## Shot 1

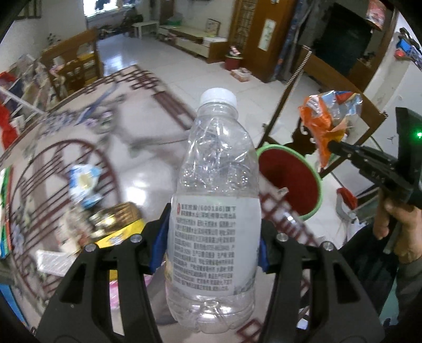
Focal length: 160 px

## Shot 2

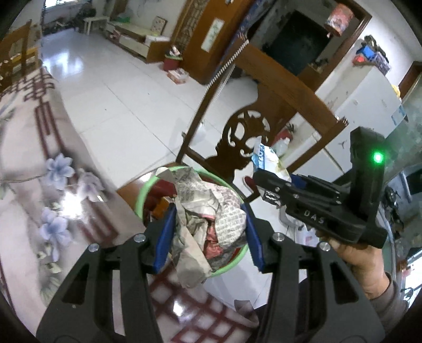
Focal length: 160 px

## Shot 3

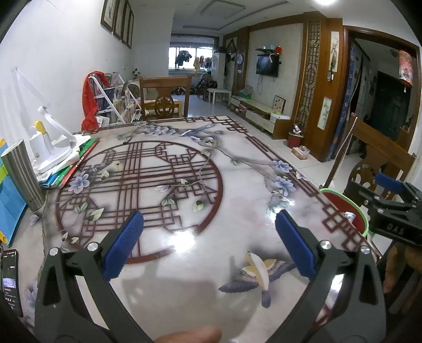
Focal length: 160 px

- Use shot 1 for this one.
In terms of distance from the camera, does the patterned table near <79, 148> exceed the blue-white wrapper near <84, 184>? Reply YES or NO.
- YES
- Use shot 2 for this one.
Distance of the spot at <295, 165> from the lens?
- The depth is 17.9 inches.
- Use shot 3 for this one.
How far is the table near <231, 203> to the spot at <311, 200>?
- The distance is about 7.9 inches.
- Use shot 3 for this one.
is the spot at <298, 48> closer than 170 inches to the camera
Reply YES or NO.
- YES
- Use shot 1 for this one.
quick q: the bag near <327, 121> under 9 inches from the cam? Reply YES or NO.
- YES
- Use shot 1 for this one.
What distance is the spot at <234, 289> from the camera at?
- 2.6 inches, roughly.
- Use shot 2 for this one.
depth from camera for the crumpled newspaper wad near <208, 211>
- The depth is 4.2 inches.
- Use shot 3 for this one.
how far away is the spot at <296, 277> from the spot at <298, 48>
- I get 124.0 inches.
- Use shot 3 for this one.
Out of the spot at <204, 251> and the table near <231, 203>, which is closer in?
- Going with the spot at <204, 251>.
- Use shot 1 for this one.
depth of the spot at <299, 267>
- 2.1 inches from the camera.
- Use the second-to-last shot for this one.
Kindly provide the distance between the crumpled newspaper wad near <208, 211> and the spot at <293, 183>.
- Approximately 5.7 inches.
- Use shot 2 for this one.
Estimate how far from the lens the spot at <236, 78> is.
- About 109.7 inches.
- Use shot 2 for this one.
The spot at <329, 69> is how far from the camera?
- Around 45.5 inches.
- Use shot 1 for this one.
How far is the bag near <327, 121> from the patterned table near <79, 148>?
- Just about 19.1 inches.
